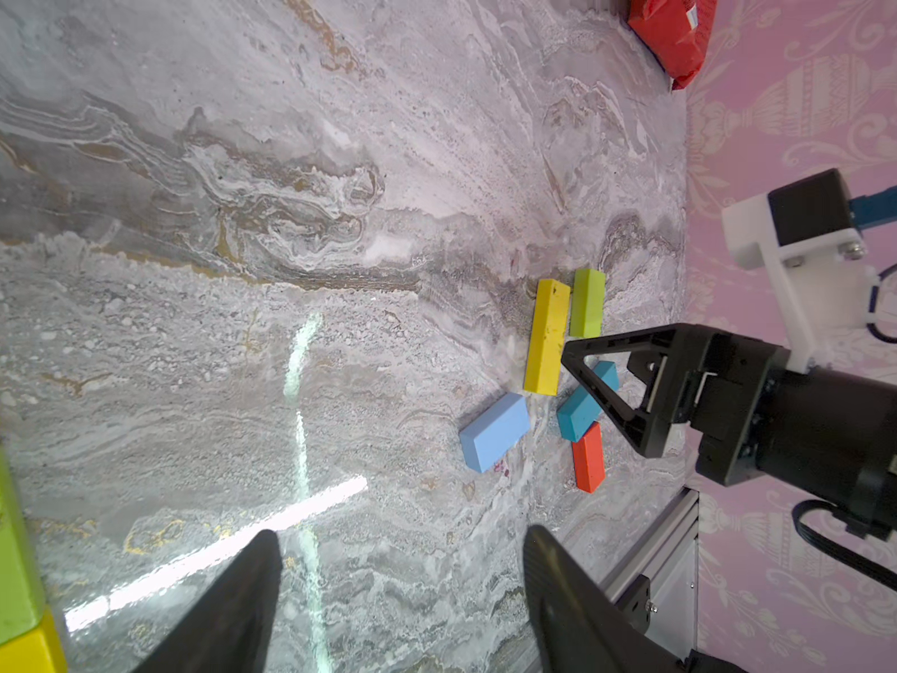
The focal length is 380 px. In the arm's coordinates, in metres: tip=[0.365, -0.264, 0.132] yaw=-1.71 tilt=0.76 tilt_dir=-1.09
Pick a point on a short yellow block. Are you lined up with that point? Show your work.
Short yellow block: pixel (31, 653)
Going straight down, the gripper lands at: (258, 428)
Offset right in the image ≈ -0.083 m
Offset up in the image ≈ -0.055 m
Image right, in the arm's axes = (cos(yaw), sin(yaw)) = (cos(-1.71), sin(-1.71)) = (-0.139, -0.990)
Image up, in the arm's axes = (-sin(yaw), cos(yaw)) = (0.990, -0.139)
Move = offset right * image right + offset up * image up = -0.083 * (-0.139, -0.990) + (-0.055) * (0.990, -0.139) = (-0.043, 0.090) m
New position = tip + move = (0.365, -0.264) + (-0.043, 0.090) = (0.322, -0.174) m
Distance to move = sqrt((-0.043)^2 + 0.090^2) = 0.100 m
Lined up (within 0.02 m)? 0.100 >= 0.02, so no
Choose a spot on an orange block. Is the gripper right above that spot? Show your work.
Orange block: pixel (588, 456)
Going straight down, the gripper lands at: (258, 428)
Offset right in the image ≈ 0.302 m
Offset up in the image ≈ -0.081 m
Image right, in the arm's axes = (cos(yaw), sin(yaw)) = (cos(-1.71), sin(-1.71)) = (-0.139, -0.990)
Image up, in the arm's axes = (-sin(yaw), cos(yaw)) = (0.990, -0.139)
Move = offset right * image right + offset up * image up = 0.302 * (-0.139, -0.990) + (-0.081) * (0.990, -0.139) = (-0.122, -0.288) m
New position = tip + move = (0.365, -0.264) + (-0.122, -0.288) = (0.243, -0.552) m
Distance to move = sqrt((-0.122)^2 + (-0.288)^2) = 0.313 m
Lined up (within 0.02 m)? 0.313 >= 0.02, so no
